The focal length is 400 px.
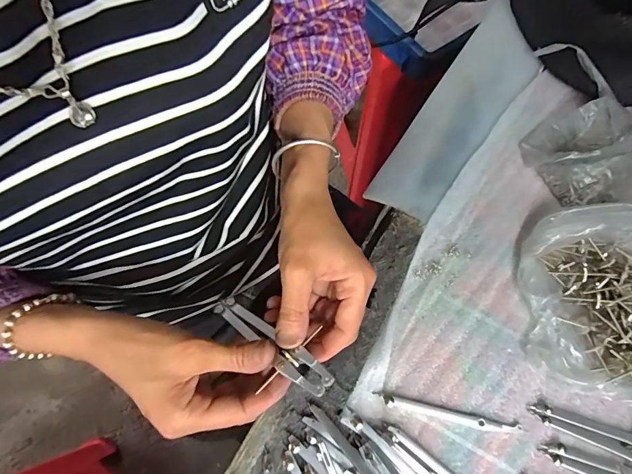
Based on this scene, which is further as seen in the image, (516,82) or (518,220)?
(516,82)

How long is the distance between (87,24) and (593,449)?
438mm

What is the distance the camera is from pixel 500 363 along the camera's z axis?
12.80 inches

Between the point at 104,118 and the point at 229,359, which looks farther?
the point at 229,359

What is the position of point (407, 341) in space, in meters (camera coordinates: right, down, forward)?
(0.084, 0.094, 0.342)

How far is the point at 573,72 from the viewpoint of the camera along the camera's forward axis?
427 millimetres

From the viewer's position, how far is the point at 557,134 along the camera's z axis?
41.3 cm

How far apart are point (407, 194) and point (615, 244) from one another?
201 mm

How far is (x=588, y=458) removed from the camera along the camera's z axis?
29.1 cm

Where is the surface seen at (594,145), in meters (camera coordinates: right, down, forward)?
(0.313, -0.101, 0.414)

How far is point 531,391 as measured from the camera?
31.7cm

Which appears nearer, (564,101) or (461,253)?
(461,253)

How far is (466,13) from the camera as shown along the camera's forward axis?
0.700 metres

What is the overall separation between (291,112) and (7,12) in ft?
0.608

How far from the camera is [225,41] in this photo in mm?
230

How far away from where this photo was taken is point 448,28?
2.291ft

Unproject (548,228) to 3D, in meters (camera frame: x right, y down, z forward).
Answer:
(0.222, -0.008, 0.353)

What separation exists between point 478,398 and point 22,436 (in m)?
0.975

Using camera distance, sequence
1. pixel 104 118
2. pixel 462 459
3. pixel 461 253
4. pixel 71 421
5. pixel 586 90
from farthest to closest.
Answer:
pixel 71 421, pixel 586 90, pixel 461 253, pixel 462 459, pixel 104 118

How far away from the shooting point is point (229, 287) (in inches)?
16.22

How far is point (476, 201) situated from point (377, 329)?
6.82 inches

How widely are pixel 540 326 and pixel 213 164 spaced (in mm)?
300

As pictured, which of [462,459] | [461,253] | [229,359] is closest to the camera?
[229,359]
